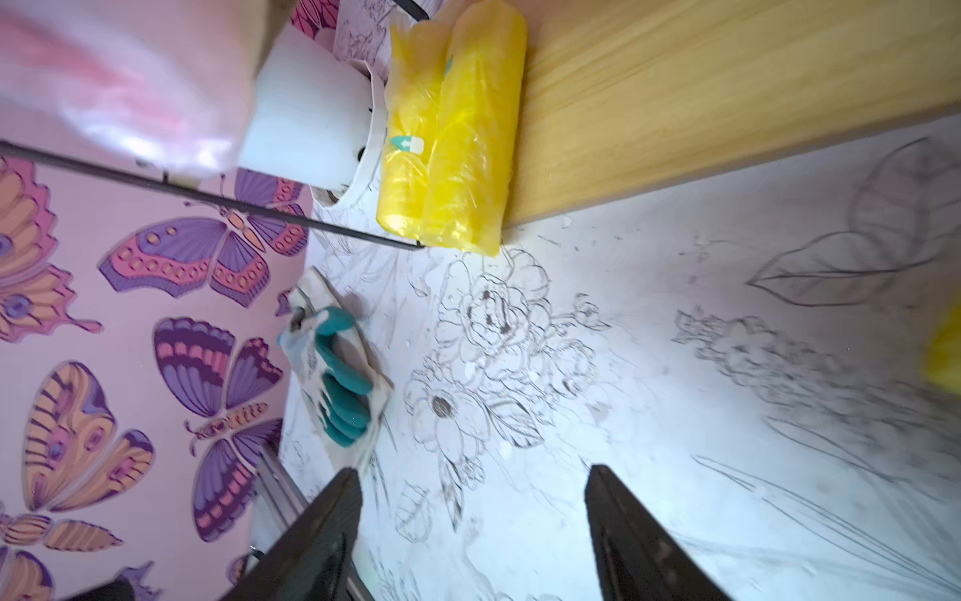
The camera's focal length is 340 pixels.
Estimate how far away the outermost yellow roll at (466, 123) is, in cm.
20.9
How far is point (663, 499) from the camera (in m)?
0.16
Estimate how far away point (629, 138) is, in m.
0.17
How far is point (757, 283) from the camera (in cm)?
14.3
